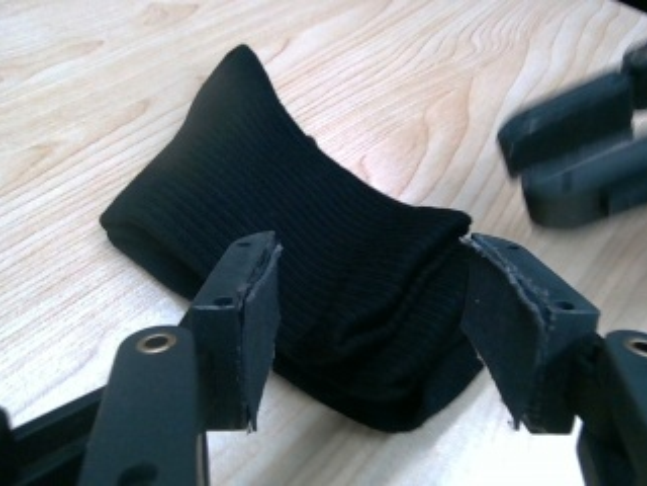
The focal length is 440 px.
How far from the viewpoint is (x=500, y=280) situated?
0.273 ft

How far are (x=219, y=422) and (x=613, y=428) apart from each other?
0.062 metres

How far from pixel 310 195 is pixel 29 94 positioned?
0.475 ft

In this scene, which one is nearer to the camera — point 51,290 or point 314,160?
point 51,290

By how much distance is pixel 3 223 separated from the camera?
6.35 inches

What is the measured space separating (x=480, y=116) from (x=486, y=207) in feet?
0.226

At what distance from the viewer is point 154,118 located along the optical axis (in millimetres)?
206

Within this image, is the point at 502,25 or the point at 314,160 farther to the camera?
the point at 502,25

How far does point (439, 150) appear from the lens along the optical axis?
0.715 feet

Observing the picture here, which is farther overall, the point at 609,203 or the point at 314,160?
the point at 314,160

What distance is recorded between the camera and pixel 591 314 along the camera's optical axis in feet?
0.222

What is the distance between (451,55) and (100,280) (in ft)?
0.788

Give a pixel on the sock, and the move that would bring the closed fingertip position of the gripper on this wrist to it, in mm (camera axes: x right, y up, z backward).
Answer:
(306, 233), offset (-18, 11, -50)

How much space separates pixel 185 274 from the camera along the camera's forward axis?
0.150m

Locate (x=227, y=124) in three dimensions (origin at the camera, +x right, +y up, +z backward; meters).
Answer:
(-0.038, 0.047, -0.175)

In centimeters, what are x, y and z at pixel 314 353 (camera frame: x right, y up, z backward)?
(-0.3, -3.4, -13.4)

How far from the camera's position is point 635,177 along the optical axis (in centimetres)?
10.9

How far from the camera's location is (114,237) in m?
0.158
